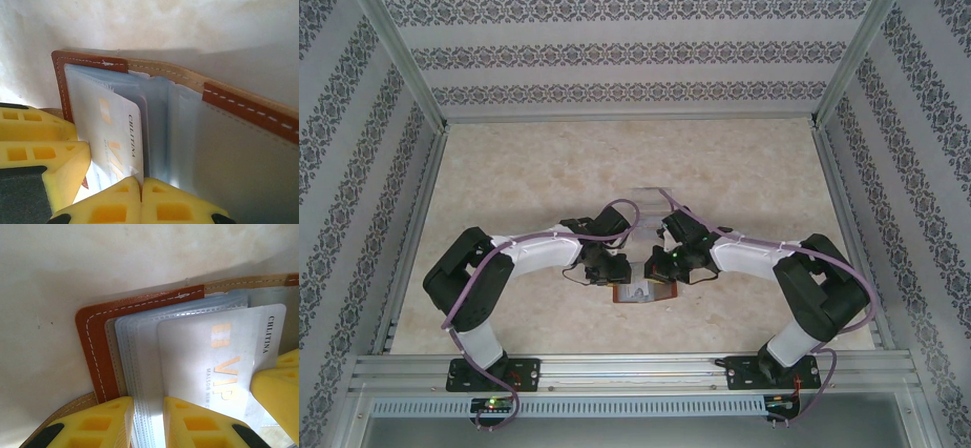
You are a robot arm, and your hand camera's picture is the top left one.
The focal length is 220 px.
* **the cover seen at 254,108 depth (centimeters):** 7
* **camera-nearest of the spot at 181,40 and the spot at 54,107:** spot at 181,40
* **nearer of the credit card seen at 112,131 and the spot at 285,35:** spot at 285,35
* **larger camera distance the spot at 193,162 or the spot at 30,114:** spot at 30,114
